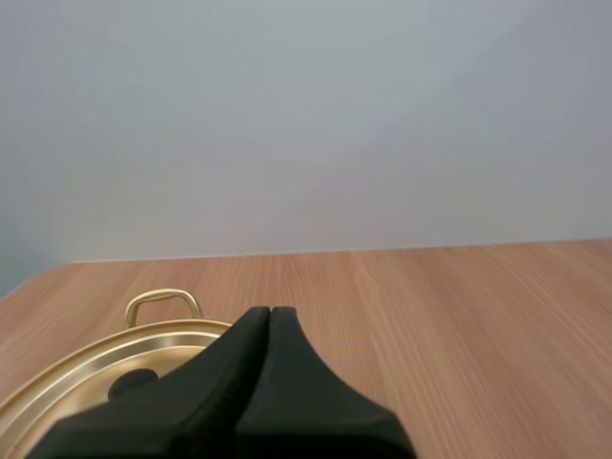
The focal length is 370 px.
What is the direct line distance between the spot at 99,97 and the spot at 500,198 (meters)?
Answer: 0.504 m
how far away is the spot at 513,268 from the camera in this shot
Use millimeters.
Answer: 454 mm
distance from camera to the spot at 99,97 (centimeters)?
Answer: 41.5 cm
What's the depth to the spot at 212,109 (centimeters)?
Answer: 42.6 cm
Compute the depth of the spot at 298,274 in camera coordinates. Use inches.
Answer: 18.0 in
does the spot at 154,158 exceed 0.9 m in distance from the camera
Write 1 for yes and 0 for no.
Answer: 0
